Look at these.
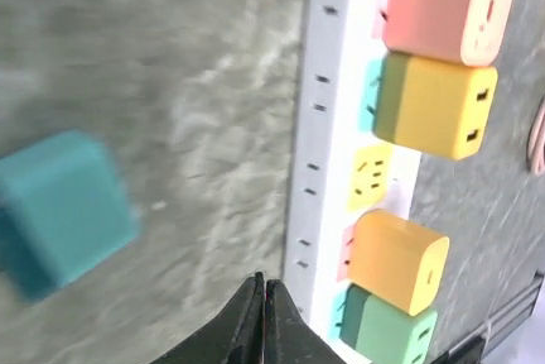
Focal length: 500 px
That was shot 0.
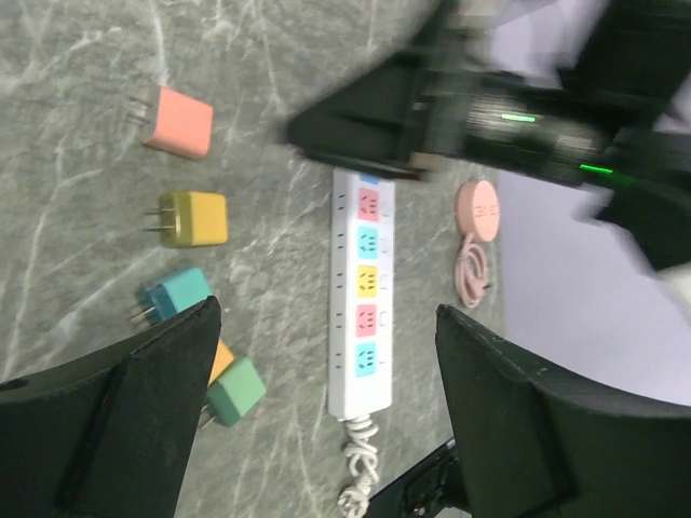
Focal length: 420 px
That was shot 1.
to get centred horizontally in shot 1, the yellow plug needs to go right.
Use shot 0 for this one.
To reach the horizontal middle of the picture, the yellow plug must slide left.
